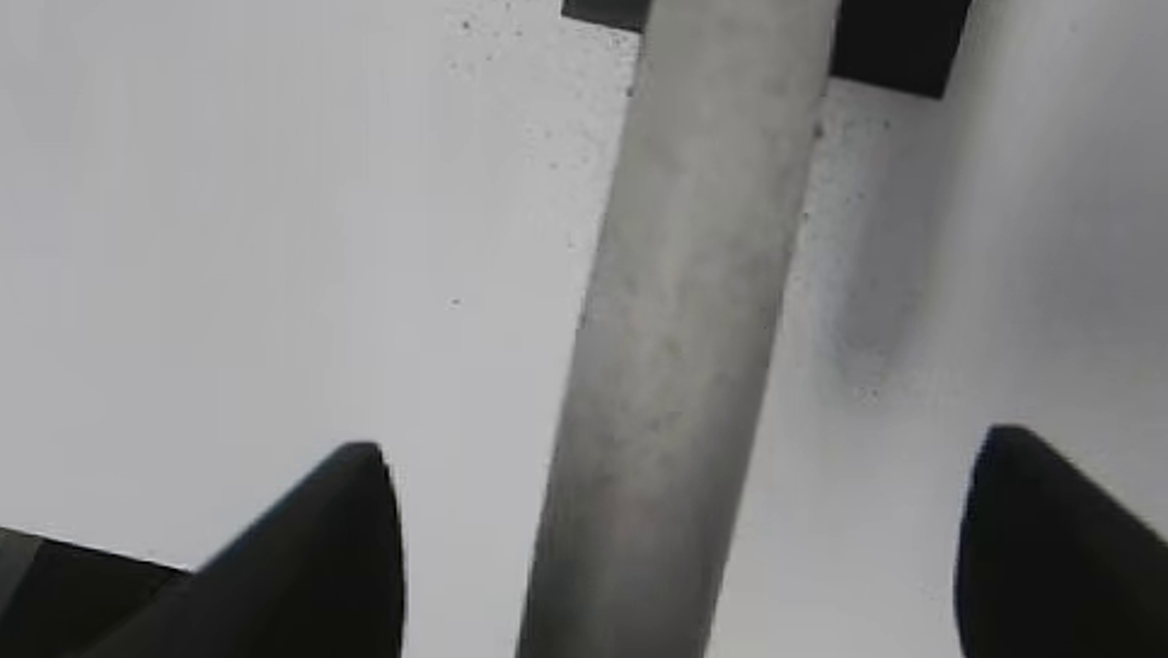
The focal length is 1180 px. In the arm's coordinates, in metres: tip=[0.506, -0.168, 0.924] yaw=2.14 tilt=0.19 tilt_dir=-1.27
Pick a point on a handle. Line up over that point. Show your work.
Handle: pixel (692, 233)
Going straight down, the gripper lands at: (685, 533)
Error right in the image ~ 0.002 m
Error up in the image ~ 0.034 m
Image right, in the arm's axes = (cos(yaw), sin(yaw)) = (cos(2.14), sin(2.14)) = (-0.539, 0.842)
Image up, in the arm's axes = (-sin(yaw), cos(yaw)) = (-0.842, -0.539)
Move = error right * image right + error up * image up = 0.002 * (-0.539, 0.842) + 0.034 * (-0.842, -0.539) = (-0.030, -0.017) m
New position = tip + move = (0.506, -0.168) + (-0.030, -0.017) = (0.476, -0.185) m
Length of the move = sqrt((-0.030)**2 + (-0.017)**2) = 0.034 m
Lined up already (within 0.02 m)? 0.034 >= 0.02, so no
